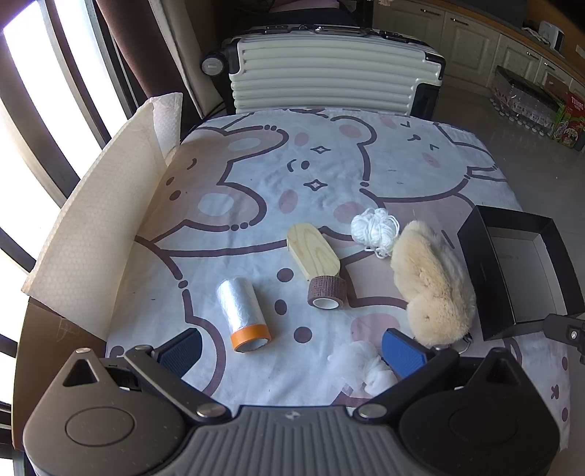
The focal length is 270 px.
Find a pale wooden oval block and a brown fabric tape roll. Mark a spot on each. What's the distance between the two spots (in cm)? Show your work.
Pale wooden oval block: at (313, 254), depth ~ 33.9 cm
Brown fabric tape roll: at (327, 293), depth ~ 29.2 cm
Gap in the image plane ~ 4.5 cm
Depth gap = 33.9 - 29.2 = 4.7 cm
Straight-line distance = sqrt(gap in the image plane**2 + depth gap**2) = sqrt(4.5**2 + 4.7**2) = 6.5 cm
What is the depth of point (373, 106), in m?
0.536
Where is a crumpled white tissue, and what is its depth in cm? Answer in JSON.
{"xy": [359, 362], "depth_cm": 26.2}
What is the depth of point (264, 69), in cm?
46.7
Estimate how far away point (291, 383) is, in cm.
28.5
